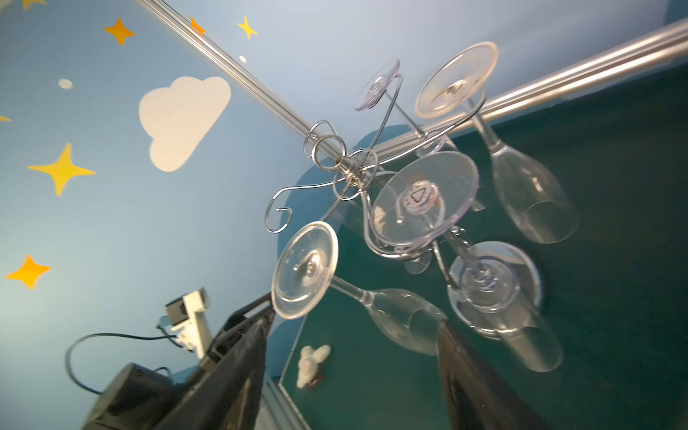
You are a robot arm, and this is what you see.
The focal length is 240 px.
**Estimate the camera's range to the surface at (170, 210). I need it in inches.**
Maybe 25.5 in.

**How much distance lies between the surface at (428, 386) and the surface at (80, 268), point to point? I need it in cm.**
About 76.5 cm apart.

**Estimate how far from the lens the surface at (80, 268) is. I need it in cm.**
About 54.4 cm from the camera.

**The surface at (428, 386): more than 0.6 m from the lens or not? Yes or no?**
No

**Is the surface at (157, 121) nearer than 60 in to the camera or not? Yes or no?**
Yes

